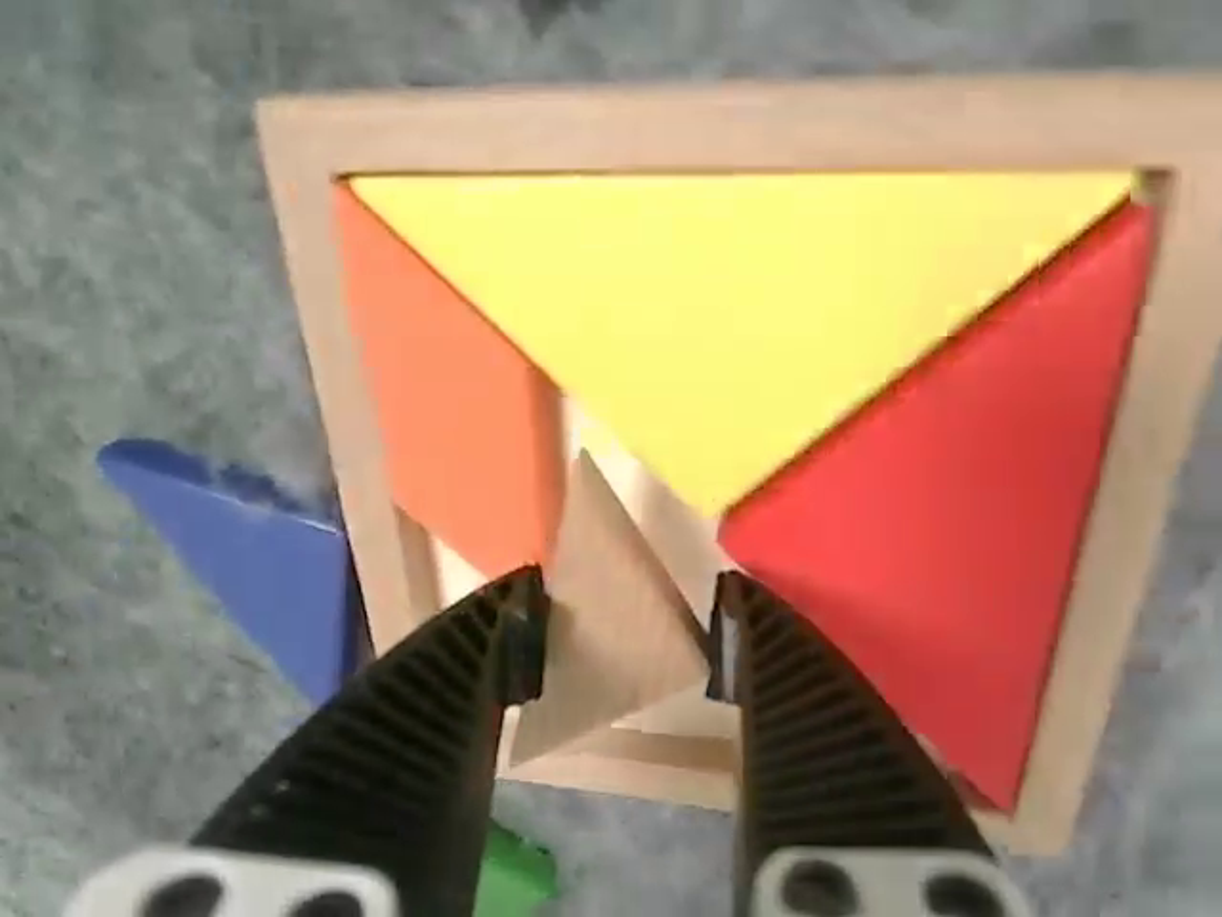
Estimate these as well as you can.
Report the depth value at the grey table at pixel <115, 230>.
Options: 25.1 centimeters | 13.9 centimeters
13.9 centimeters
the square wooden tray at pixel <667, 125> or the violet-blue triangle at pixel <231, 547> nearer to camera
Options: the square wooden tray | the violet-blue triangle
the square wooden tray
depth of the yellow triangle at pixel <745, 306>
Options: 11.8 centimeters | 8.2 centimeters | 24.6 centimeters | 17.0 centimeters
11.8 centimeters
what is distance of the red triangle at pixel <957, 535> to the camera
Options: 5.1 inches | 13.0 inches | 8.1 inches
5.1 inches
